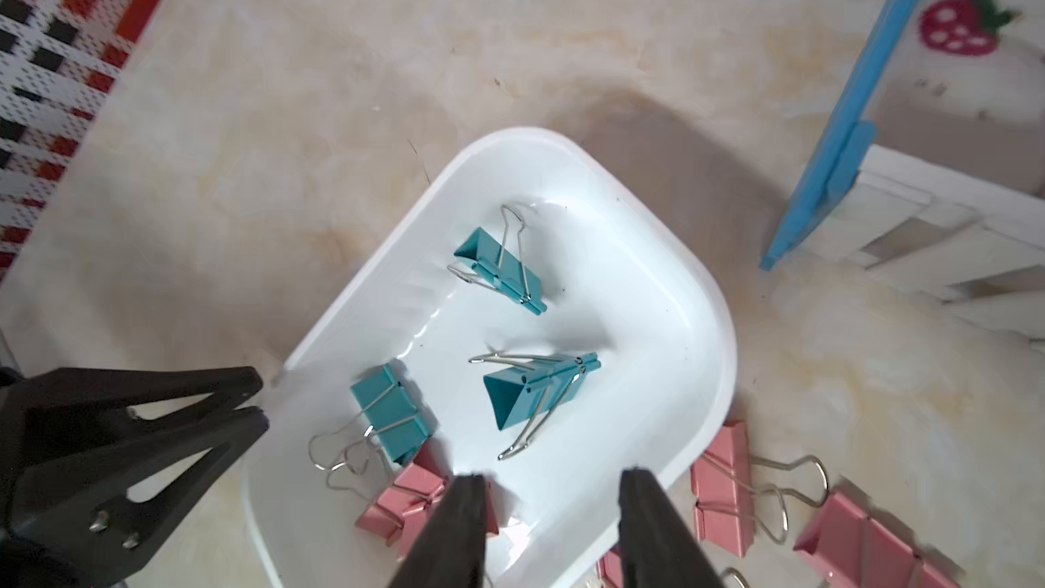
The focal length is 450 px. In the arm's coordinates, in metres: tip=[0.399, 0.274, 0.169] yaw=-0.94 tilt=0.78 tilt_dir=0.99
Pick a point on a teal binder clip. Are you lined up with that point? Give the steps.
Teal binder clip: at (499, 272)
Going straight down, the gripper lands at: (642, 432)
Offset right in the picture ≈ -0.065 m
Offset up in the picture ≈ 0.075 m
Picture right, in the arm's axes = (cos(yaw), sin(yaw)) = (cos(-0.94), sin(-0.94)) = (0.590, -0.808)
Picture up, in the arm's axes = (-sin(yaw), cos(yaw)) = (0.808, 0.590)
Move = offset right × picture right + offset up × picture up = -0.065 × (0.590, -0.808) + 0.075 × (0.808, 0.590) = (0.022, 0.097) m
New position = tip + move = (0.399, 0.274) + (0.022, 0.097) = (0.421, 0.371) m
Distance to move = √(0.022² + 0.097²) = 0.099 m
Lined up (within 0.02 m)? 0.099 ≥ 0.02, so no
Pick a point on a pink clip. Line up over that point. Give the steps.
Pink clip: at (724, 508)
Going straight down, the gripper lands at: (642, 432)
Offset right in the picture ≈ 0.037 m
Offset up in the picture ≈ -0.028 m
Picture right, in the arm's axes = (cos(yaw), sin(yaw)) = (cos(-0.94), sin(-0.94)) = (0.590, -0.808)
Picture up, in the arm's axes = (-sin(yaw), cos(yaw)) = (0.808, 0.590)
Move = offset right × picture right + offset up × picture up = 0.037 × (0.590, -0.808) + (-0.028) × (0.808, 0.590) = (-0.001, -0.046) m
New position = tip + move = (0.399, 0.274) + (-0.001, -0.046) = (0.398, 0.228) m
Distance to move = √((-0.001)² + (-0.046)²) = 0.046 m
Lined up before the move (within 0.02 m)? 0.046 ≥ 0.02, so no
